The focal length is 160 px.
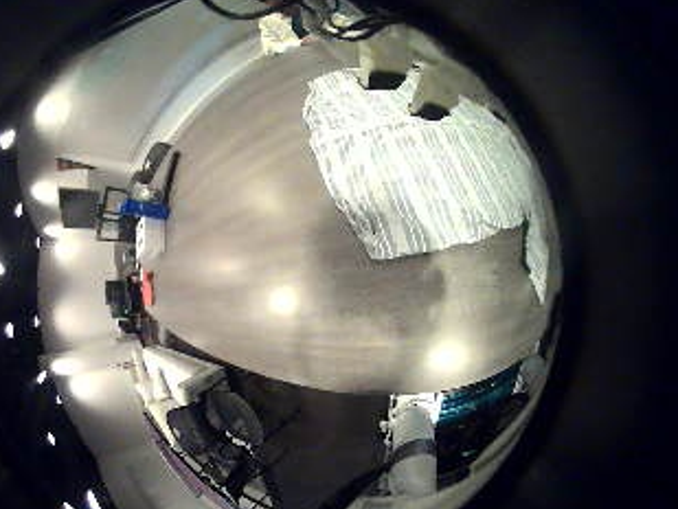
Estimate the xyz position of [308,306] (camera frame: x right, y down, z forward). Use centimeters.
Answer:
(-5.4, 9.7, 30.0)

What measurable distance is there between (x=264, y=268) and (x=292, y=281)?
76mm

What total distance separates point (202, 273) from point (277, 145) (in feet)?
1.390

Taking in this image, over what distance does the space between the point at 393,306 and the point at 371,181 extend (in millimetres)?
211

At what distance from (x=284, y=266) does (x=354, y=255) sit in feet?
0.454

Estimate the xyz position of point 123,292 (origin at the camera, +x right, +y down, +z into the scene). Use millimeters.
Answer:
(-4543, 663, 1404)

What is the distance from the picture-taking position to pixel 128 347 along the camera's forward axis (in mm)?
1130

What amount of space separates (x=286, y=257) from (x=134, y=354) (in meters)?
3.177

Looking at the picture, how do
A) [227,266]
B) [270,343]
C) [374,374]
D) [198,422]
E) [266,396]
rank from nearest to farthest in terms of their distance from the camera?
[374,374] → [270,343] → [227,266] → [198,422] → [266,396]

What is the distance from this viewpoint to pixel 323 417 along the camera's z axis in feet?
3.042

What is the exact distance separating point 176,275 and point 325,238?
1.923ft

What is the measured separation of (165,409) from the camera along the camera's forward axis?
0.523m

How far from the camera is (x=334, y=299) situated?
0.293 m

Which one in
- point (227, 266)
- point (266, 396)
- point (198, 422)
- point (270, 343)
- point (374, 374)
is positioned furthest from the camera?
point (266, 396)

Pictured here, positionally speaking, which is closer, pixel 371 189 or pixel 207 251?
pixel 371 189

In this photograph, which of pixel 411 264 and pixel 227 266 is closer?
pixel 411 264

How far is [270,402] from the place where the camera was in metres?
1.002

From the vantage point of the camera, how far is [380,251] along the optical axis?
0.924 feet

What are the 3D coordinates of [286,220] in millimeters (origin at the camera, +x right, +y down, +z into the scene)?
(-105, -73, 332)

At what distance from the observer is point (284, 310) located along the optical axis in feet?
1.009

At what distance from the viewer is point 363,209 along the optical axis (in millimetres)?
290

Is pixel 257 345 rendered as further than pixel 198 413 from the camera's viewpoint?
No

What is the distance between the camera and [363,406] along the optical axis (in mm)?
900
